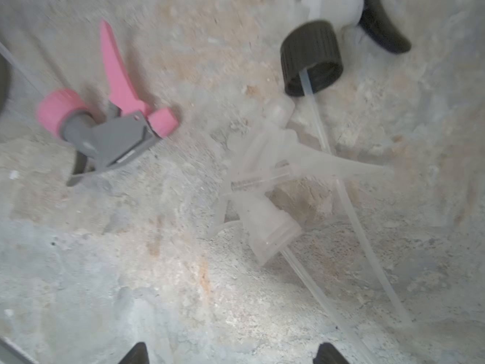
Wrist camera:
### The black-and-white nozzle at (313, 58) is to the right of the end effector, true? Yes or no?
Yes

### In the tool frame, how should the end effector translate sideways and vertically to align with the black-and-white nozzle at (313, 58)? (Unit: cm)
4.1 cm to the right / 9.9 cm up

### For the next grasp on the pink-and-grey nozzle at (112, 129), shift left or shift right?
Left

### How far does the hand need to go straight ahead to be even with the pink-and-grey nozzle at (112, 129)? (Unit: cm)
About 10.9 cm

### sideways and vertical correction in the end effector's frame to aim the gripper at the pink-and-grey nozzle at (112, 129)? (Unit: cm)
8.3 cm to the left / 6.2 cm up

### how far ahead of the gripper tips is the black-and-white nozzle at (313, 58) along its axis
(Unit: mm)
About 85 mm

